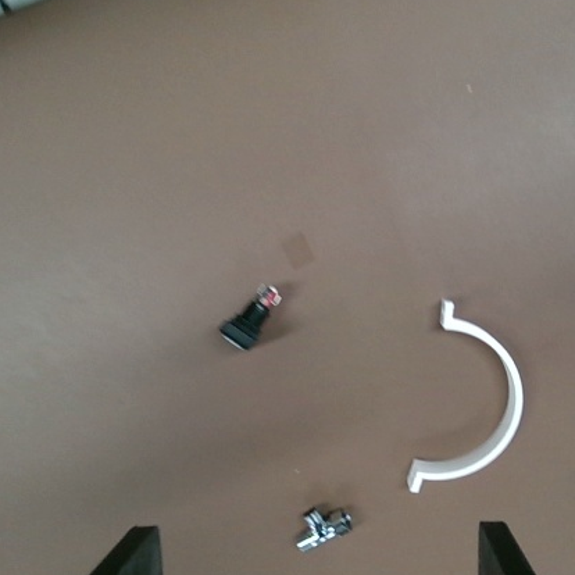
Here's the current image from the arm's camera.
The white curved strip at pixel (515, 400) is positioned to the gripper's right.
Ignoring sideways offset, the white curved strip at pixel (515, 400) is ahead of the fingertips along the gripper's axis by 34.9 centimetres.
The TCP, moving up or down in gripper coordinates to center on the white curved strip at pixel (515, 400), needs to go 3.4 centimetres down.
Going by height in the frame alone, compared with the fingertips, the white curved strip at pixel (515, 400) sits higher.
